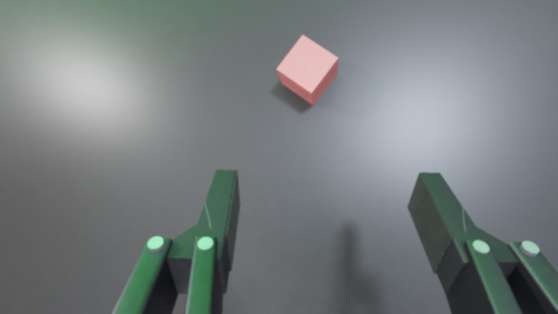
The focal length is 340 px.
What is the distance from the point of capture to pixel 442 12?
0.797 ft

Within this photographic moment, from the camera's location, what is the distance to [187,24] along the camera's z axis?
0.271m

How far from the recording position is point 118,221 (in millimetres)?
258

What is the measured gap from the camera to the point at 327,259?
0.232m

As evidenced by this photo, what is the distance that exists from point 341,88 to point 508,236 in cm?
14.4

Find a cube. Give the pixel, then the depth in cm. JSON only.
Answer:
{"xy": [308, 70], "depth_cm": 22.2}

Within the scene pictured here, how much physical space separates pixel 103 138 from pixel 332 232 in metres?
0.189

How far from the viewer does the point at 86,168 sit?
0.878 feet

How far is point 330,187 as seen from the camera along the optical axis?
0.238m

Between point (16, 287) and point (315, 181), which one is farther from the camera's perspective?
point (16, 287)

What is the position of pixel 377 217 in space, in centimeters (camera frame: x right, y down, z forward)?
(6.6, 4.1, 23.1)

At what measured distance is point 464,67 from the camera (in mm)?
236

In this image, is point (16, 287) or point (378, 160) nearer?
point (378, 160)

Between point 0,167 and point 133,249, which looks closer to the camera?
point 133,249

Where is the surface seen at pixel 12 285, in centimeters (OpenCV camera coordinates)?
(-20.4, 9.9, 26.4)

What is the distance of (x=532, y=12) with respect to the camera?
234 mm

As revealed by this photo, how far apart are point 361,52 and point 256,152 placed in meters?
0.104

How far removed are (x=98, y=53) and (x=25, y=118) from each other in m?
0.080
